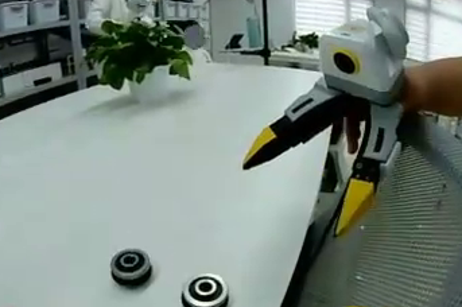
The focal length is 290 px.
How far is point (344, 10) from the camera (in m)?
3.875
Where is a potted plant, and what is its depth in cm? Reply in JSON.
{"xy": [136, 51], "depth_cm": 82.4}
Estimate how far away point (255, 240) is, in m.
0.331
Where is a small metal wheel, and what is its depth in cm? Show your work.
Pixel: (205, 292)
Endpoints: (182, 295), (228, 295)
Apparent size = 228 - 182 = 46 px
True size ≈ 4.2 cm
Depth = focal length * true size / apparent size = 290 * 4.2 / 46 = 26.5 cm
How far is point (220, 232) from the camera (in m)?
0.348
